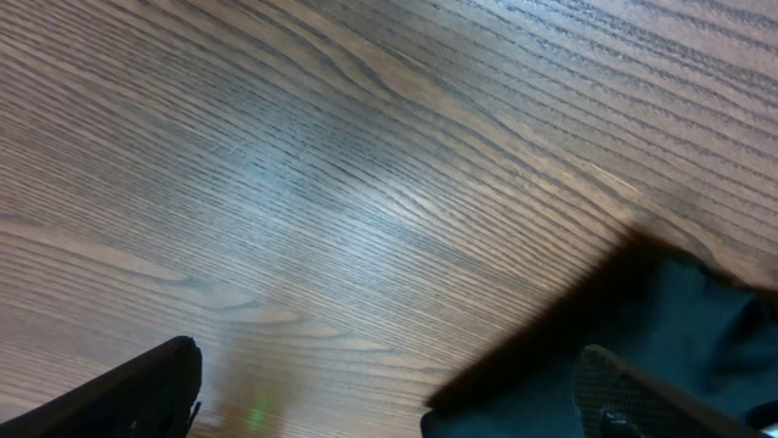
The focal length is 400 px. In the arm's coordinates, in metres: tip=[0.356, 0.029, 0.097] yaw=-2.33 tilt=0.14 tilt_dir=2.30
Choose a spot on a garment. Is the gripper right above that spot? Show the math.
Garment: at (689, 327)
Spot straight below the gripper: (392, 165)
Gap right in the picture ~ 0.165 m
Gap up in the picture ~ -0.087 m
Picture right, in the arm's axes = (cos(yaw), sin(yaw)) = (cos(-2.33), sin(-2.33)) = (-0.688, -0.725)
Picture up, in the arm's axes = (-sin(yaw), cos(yaw)) = (0.725, -0.688)
Move = gap right * picture right + gap up * picture up = 0.165 * (-0.688, -0.725) + (-0.087) * (0.725, -0.688) = (-0.177, -0.060) m
Target = tip + move = (0.356, 0.029) + (-0.177, -0.060) = (0.179, -0.031) m
Length of the move = sqrt((-0.177)**2 + (-0.060)**2) = 0.187 m
Lined up (within 0.02 m)? 0.187 >= 0.02, so no
